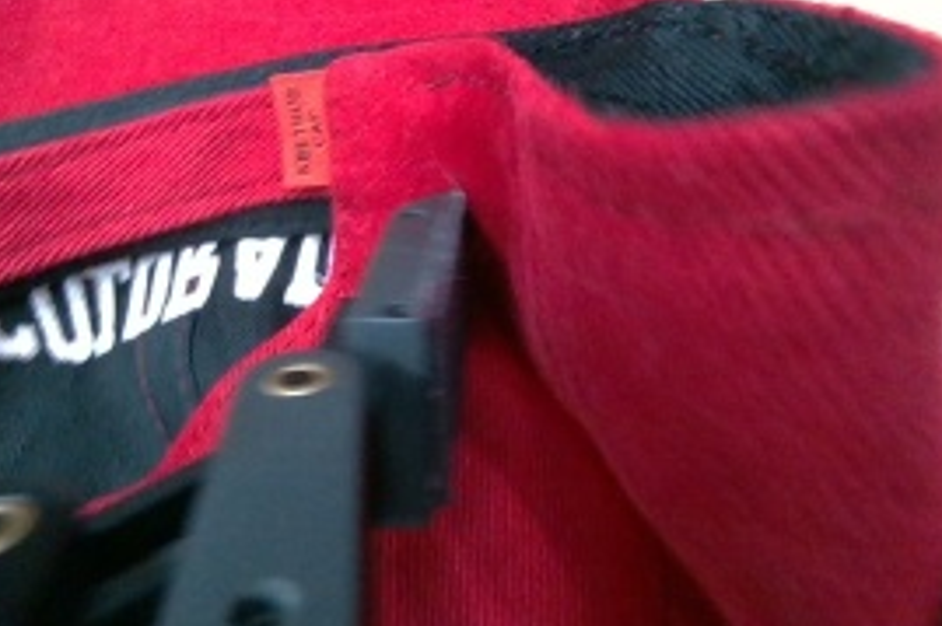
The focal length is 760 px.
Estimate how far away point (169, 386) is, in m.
0.117
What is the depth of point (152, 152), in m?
0.131
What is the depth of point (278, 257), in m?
0.128
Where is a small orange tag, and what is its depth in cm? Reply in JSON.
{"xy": [292, 85], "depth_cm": 13.0}
